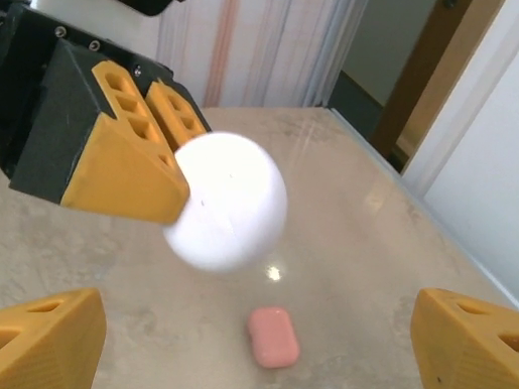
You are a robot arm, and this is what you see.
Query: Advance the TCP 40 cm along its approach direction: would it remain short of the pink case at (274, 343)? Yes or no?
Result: no
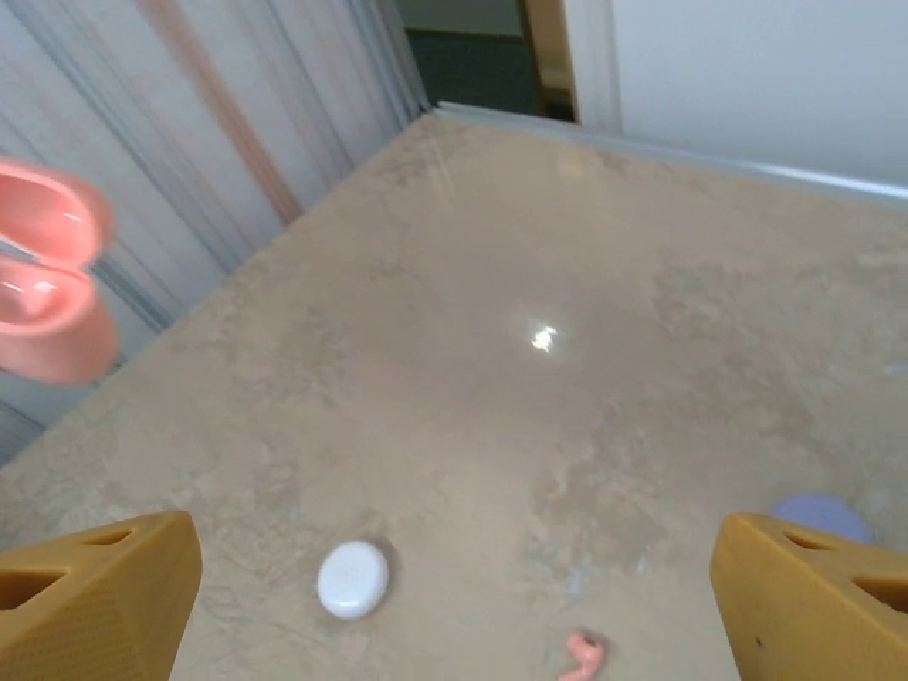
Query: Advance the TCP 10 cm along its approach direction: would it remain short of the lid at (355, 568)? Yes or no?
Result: yes
